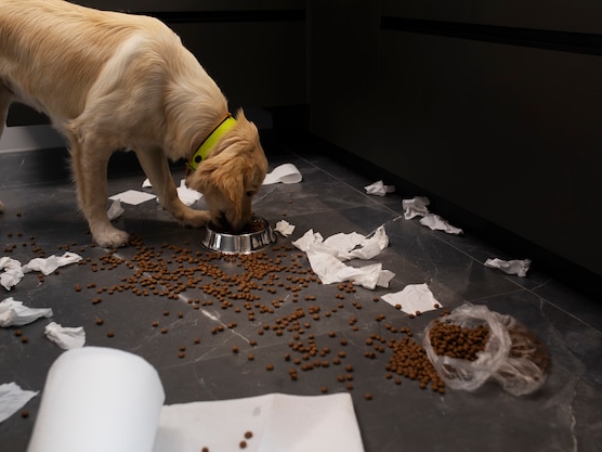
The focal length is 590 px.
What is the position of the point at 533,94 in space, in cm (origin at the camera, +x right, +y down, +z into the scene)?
(105, -59, 268)

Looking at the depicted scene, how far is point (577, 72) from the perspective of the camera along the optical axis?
2436mm

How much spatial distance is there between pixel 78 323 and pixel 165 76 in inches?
48.2

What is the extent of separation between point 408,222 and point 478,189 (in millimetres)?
487

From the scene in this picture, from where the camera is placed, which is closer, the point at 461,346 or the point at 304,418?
the point at 304,418

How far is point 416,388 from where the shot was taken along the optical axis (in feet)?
6.68

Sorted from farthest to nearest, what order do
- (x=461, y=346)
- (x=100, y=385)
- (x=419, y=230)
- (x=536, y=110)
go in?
(x=419, y=230)
(x=536, y=110)
(x=461, y=346)
(x=100, y=385)

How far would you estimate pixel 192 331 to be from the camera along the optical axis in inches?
93.0

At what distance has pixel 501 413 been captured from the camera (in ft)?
6.27

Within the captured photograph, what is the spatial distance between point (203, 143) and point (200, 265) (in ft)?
1.96

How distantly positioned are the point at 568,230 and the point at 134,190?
271 cm

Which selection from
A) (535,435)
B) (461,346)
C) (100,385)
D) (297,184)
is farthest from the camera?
(297,184)

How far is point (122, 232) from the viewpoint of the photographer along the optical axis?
3.17 metres

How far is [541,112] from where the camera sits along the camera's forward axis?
265cm

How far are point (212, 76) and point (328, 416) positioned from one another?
3092 millimetres

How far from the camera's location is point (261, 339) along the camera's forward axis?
7.58 ft

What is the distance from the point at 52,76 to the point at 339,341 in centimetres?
196

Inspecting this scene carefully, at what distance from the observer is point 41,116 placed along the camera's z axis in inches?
159

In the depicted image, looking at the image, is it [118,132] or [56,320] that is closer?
[56,320]

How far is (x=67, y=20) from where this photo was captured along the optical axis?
2.99m

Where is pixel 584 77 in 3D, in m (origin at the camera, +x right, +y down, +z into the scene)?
(1.15, -0.60, 2.41)

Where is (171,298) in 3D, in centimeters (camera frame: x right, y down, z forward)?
(-57, 32, 261)

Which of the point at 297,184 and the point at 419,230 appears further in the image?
the point at 297,184
